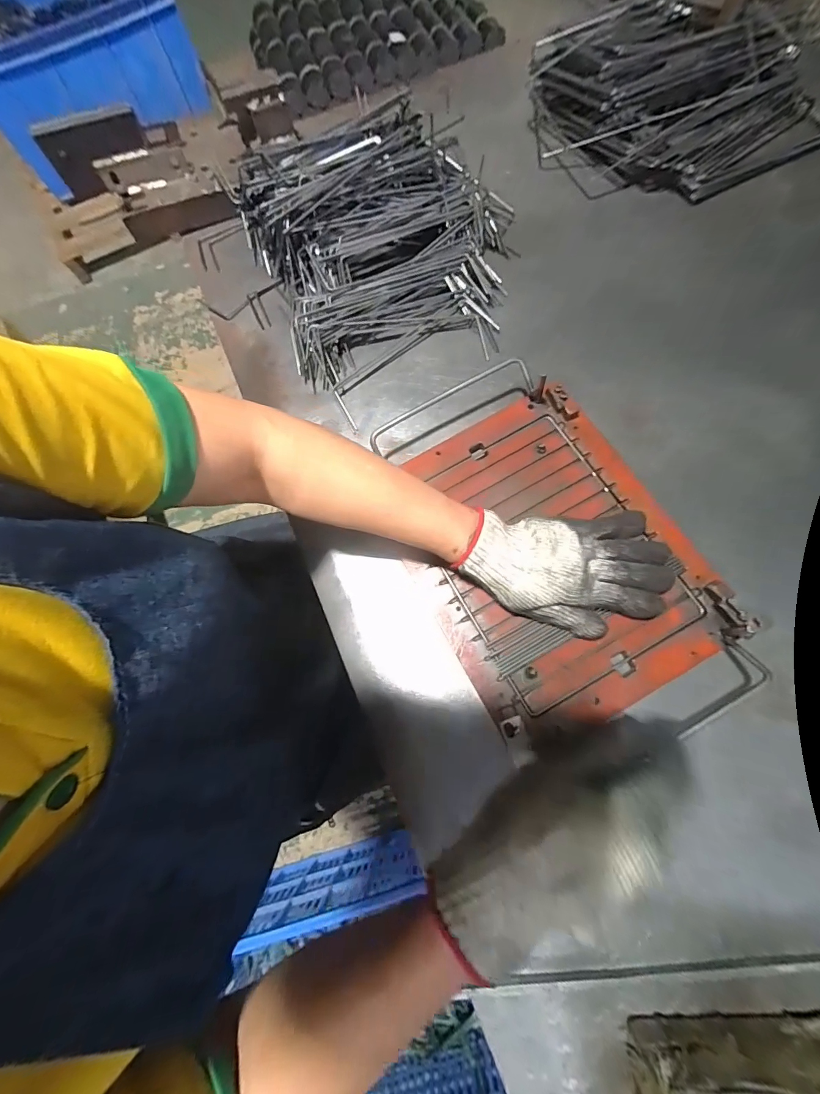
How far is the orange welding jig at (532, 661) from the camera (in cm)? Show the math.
Opposite edges: (487, 368), (690, 734)
Real size ≈ 40.6 cm
Size in the image = √((690 − 487)² + (734 − 368)²) = 419 px
Focal length ≈ 410 px
Depth = focal length × real size ÷ size in the image = 410 × 40.6 ÷ 419 = 39.7 cm
